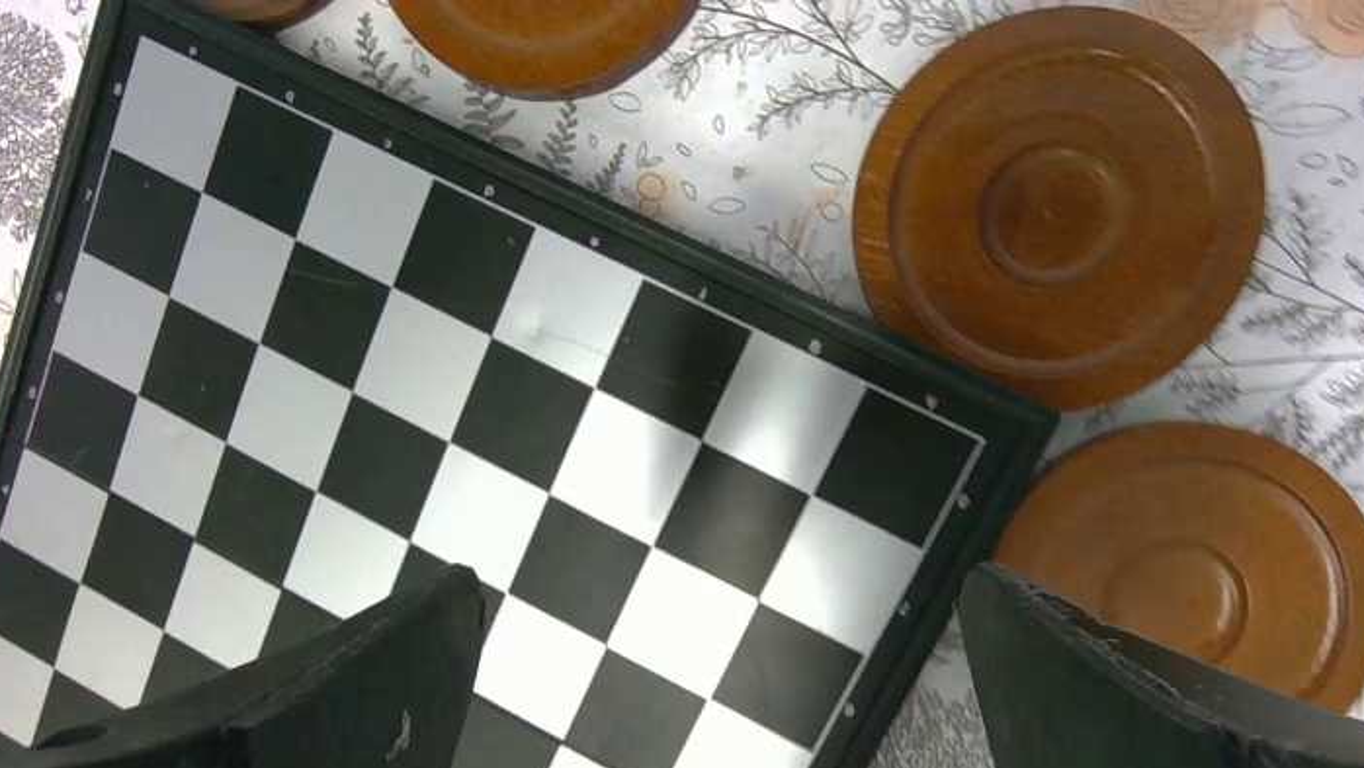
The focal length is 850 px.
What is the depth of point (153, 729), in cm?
7.6
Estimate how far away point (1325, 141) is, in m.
0.228
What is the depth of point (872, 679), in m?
0.250
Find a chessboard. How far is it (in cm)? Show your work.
Position in the image: (475, 430)
Endpoints: (7, 363), (901, 696)
Span in the image = sqrt((901 - 7)^2 + (696 - 363)^2) = 954 px
Real span ≈ 31.7 cm
Depth = focal length * real span / span in the image = 850 * 31.7 / 954 = 28.2 cm
